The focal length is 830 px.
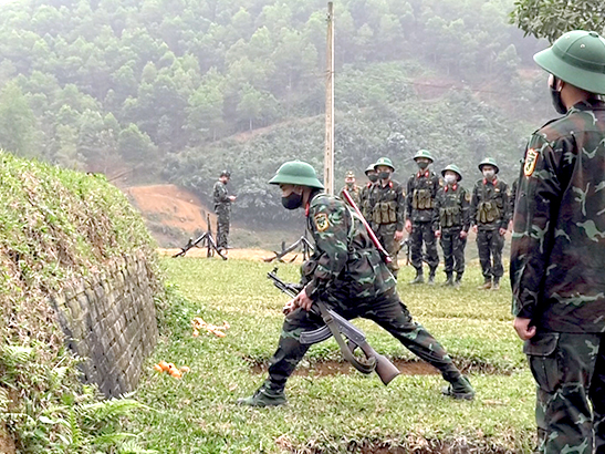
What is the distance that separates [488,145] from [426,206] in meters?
48.0

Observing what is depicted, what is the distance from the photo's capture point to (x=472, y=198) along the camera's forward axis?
14.1 m

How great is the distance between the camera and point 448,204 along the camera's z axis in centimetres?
1456

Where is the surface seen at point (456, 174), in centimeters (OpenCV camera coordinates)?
(274, -93, 1471)

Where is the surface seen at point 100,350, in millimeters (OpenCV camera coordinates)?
(-1270, 774, 5216)

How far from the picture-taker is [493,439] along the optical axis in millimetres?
5243

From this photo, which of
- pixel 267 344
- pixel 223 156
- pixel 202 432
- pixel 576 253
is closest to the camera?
pixel 576 253

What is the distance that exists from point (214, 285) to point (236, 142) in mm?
52014

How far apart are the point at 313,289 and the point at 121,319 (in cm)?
158

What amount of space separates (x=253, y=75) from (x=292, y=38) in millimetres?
5368

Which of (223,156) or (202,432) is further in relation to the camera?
(223,156)

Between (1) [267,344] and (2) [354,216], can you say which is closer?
(2) [354,216]

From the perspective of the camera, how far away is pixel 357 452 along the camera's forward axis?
517 centimetres

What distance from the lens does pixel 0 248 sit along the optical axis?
4.25 metres

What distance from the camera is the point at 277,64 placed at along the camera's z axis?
245 ft

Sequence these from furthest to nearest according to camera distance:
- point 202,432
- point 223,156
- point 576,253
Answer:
point 223,156 → point 202,432 → point 576,253

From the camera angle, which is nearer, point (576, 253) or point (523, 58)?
point (576, 253)

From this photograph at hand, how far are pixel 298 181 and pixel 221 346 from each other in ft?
10.1

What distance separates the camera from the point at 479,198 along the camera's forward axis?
14010 millimetres

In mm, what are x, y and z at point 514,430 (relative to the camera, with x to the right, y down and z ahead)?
(1380, 1319, 5366)

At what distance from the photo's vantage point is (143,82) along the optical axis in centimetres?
6911

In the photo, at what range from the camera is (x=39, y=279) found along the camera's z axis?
179 inches

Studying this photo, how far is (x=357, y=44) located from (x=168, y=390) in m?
76.3
